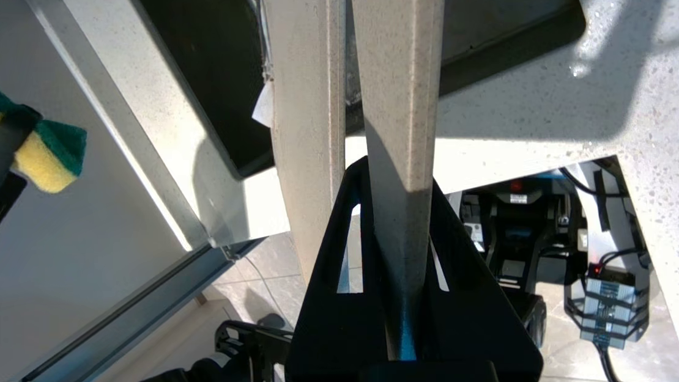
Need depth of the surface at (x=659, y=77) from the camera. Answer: The surface at (x=659, y=77) sits about 28.6 centimeters away.
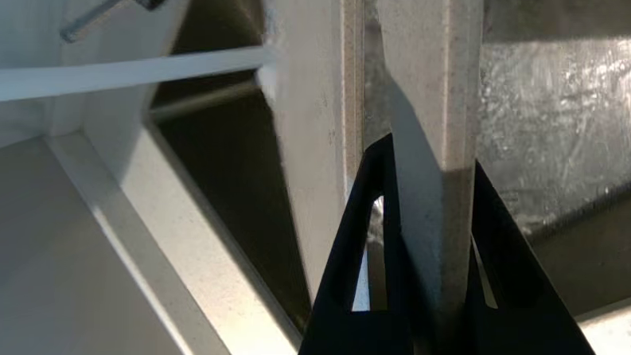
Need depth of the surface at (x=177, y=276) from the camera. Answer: The surface at (x=177, y=276) sits about 72.1 centimeters away.
